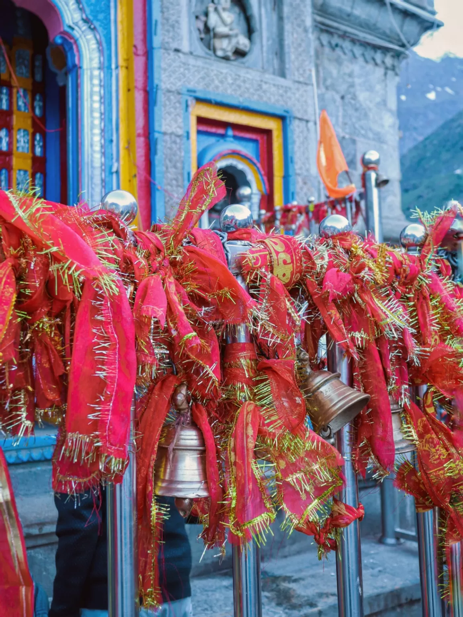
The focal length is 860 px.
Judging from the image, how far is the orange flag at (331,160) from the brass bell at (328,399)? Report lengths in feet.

~5.0 ft

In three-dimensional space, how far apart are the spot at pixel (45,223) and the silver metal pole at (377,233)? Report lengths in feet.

My estimate is 3.9 ft.

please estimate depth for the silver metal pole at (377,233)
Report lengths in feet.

7.5 ft, roughly.

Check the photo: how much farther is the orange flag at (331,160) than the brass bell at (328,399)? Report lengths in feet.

Just about 4.6 ft.

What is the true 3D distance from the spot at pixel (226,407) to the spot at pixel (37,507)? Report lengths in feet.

About 1.9 ft, straight-line.

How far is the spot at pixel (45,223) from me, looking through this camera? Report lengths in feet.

Around 4.3 ft.

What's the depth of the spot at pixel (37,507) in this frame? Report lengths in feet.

Around 5.9 ft.

